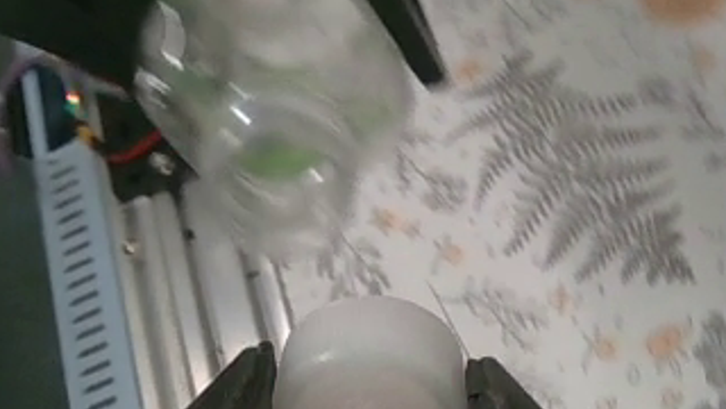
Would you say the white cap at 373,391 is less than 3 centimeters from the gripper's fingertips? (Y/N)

Y

